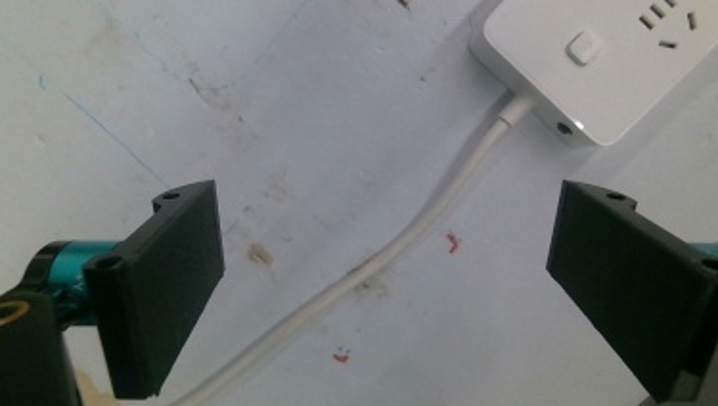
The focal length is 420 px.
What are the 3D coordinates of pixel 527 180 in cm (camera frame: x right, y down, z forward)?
(9.3, -1.2, 23.2)

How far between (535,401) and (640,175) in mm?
143

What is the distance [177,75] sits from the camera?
23.5cm

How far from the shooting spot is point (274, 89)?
0.765ft

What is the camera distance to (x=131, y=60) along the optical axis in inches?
9.27

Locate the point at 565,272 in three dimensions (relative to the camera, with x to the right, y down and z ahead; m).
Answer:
(0.052, 0.018, 0.105)

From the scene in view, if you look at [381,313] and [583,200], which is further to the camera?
[381,313]

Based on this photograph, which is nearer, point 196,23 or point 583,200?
point 583,200

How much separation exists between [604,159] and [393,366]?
0.549 ft

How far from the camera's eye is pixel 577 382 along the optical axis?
0.24 metres

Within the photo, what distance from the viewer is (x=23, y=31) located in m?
0.24

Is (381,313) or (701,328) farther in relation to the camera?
(381,313)

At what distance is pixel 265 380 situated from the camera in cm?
25.6

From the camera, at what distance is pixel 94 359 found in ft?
0.85

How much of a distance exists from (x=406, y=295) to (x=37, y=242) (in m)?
0.23

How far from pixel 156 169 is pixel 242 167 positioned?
5.3 centimetres

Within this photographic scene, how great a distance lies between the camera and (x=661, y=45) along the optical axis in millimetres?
192

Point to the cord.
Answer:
(393, 253)
